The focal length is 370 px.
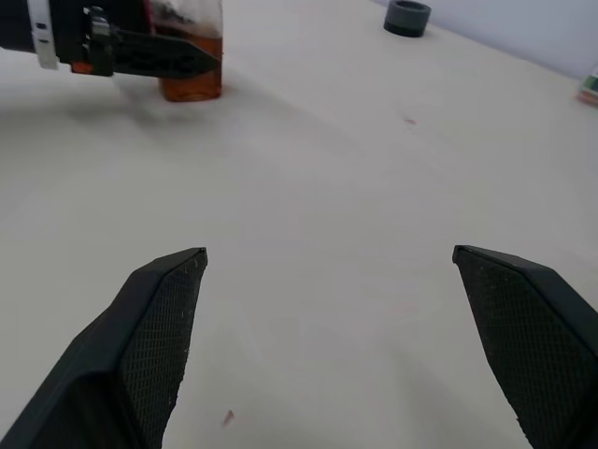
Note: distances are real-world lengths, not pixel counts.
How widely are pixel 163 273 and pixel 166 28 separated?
28.6cm

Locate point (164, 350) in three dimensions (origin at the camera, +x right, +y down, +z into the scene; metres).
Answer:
(-0.025, 0.025, 0.072)

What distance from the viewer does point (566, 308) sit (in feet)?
0.213

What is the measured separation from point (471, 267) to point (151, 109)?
31.3cm

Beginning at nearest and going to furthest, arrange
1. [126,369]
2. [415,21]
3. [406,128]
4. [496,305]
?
[126,369], [496,305], [406,128], [415,21]

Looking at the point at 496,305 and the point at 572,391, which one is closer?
the point at 572,391

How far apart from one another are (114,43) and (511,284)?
291 millimetres

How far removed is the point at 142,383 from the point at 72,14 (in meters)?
0.287

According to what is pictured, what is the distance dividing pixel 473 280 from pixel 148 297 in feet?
0.255

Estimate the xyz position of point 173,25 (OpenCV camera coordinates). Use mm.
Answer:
(-94, -159, 297)

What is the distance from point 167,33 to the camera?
0.299 metres

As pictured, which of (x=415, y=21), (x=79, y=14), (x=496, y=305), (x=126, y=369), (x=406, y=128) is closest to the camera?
(x=126, y=369)

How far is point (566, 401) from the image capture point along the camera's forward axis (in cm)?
6.1

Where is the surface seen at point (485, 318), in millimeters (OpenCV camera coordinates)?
(47, 23, 87)

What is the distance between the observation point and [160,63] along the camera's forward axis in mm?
295

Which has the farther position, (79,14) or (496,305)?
(79,14)

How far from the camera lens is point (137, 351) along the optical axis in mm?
62

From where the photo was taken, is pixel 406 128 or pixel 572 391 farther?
pixel 406 128

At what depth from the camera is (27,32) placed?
25.4cm

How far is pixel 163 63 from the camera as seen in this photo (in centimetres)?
29.6

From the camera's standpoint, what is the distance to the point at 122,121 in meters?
0.312

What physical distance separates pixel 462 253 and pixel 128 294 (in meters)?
0.083

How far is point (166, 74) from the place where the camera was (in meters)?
0.305
